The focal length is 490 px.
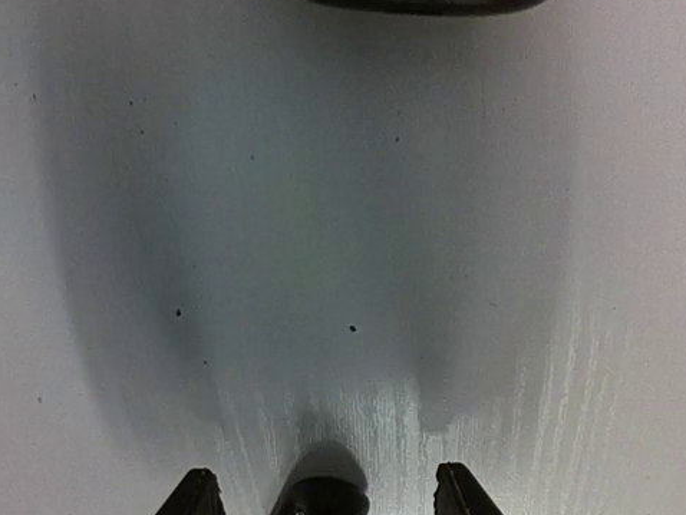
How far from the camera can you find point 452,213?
0.091 meters

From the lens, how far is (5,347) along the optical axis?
0.106 metres

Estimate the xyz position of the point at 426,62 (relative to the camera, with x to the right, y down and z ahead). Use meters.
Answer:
(0.015, -0.034, 0.082)

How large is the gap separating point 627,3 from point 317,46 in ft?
0.200

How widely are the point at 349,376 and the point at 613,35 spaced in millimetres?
87

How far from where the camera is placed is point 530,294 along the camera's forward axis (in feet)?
0.312

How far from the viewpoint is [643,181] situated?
0.284 feet

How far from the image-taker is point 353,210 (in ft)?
0.299

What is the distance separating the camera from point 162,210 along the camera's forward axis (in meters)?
0.092

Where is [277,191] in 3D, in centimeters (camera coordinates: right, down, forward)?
(-1.2, -1.2, 9.1)

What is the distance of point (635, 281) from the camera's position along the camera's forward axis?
0.307ft

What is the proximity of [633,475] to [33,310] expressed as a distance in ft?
0.529

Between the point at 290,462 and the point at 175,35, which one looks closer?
the point at 175,35

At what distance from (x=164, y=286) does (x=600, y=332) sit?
0.308 feet

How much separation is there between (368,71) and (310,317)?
0.049m

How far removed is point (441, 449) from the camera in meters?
0.108

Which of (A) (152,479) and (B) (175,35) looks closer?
(B) (175,35)

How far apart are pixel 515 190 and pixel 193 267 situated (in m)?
0.065

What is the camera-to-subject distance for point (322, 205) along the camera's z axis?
0.091 metres

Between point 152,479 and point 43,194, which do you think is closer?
point 43,194

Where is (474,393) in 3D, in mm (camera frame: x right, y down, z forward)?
(29, 30, 103)
